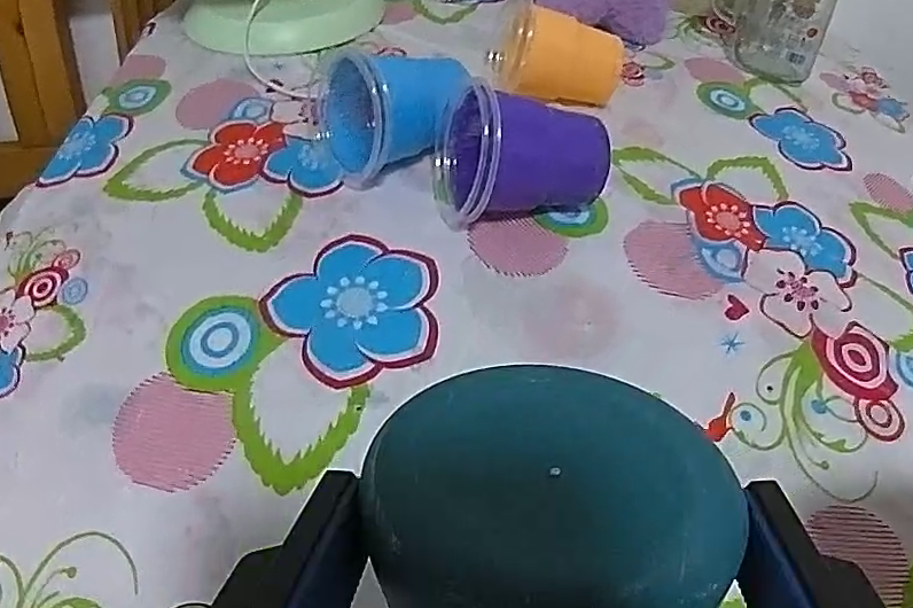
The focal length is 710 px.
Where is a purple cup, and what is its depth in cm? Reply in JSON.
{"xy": [509, 156], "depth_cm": 34.1}
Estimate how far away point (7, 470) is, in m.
0.23
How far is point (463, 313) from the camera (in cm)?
33.4
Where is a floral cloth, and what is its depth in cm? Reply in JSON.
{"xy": [196, 326], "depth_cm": 30.1}
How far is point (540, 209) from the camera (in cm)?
39.9
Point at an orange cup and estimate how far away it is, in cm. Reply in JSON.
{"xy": [547, 57], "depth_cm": 44.3}
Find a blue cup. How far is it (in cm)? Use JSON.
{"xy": [553, 523], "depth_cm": 9.2}
